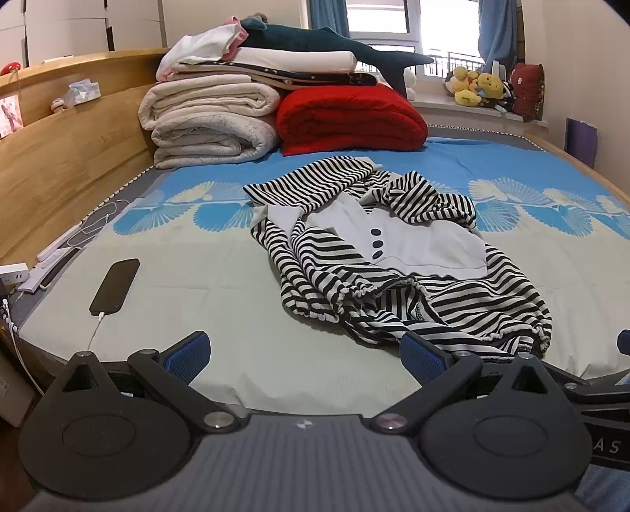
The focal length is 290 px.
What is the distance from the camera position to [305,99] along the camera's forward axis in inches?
37.83

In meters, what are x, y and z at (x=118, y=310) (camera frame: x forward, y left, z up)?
(0.462, 0.356, -0.085)

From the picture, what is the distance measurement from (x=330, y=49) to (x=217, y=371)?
4.106 ft

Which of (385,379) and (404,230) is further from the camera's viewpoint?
(404,230)

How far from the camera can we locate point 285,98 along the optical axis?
1036 mm

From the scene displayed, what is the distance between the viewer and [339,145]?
1059 mm

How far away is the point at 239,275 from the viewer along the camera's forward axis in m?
0.520

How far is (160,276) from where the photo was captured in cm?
53.6

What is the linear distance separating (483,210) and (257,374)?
2.105 feet

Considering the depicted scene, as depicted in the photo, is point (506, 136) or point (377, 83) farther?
point (506, 136)

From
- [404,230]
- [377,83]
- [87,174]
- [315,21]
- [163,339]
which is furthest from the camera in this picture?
[315,21]

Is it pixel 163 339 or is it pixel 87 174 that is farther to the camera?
pixel 87 174

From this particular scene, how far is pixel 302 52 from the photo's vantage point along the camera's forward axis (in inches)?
38.23

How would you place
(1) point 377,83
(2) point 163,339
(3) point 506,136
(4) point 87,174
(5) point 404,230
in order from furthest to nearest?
(3) point 506,136, (1) point 377,83, (4) point 87,174, (5) point 404,230, (2) point 163,339

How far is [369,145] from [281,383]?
972mm

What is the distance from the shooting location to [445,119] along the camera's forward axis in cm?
135.1

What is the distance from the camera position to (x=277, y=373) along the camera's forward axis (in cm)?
35.8

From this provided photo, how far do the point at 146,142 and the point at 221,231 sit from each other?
874 mm

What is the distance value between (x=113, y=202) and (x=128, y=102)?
0.475 m

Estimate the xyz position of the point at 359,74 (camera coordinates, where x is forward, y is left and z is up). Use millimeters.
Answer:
(985, -200, 761)

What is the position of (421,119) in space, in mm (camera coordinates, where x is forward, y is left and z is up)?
(986, -437, 566)

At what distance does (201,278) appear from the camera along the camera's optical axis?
521mm

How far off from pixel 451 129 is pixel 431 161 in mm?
607
